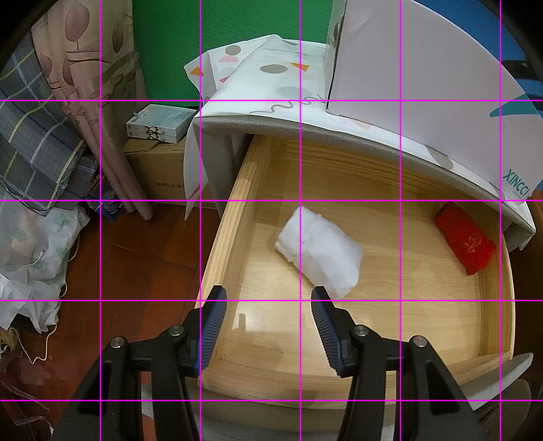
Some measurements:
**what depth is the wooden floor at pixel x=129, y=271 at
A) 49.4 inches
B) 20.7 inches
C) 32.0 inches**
B) 20.7 inches

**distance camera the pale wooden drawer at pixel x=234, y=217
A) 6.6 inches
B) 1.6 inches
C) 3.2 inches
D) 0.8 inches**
A) 6.6 inches

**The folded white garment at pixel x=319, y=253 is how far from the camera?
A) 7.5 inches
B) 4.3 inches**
A) 7.5 inches

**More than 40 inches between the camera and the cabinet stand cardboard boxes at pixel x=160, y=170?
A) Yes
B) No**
B) No

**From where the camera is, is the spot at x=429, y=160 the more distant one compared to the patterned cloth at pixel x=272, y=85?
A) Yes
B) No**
B) No

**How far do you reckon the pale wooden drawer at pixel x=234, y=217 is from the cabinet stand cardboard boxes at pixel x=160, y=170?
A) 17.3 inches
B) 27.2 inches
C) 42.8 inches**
A) 17.3 inches

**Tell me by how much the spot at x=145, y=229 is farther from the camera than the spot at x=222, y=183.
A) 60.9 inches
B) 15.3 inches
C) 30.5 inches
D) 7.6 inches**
B) 15.3 inches

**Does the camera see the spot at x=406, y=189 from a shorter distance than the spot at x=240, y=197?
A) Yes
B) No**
B) No

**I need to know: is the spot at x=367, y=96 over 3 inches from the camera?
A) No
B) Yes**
B) Yes

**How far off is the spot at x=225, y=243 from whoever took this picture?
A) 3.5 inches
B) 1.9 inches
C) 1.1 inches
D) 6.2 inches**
D) 6.2 inches

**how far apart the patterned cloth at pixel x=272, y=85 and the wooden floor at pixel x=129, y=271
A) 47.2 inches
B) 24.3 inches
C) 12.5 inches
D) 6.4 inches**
B) 24.3 inches

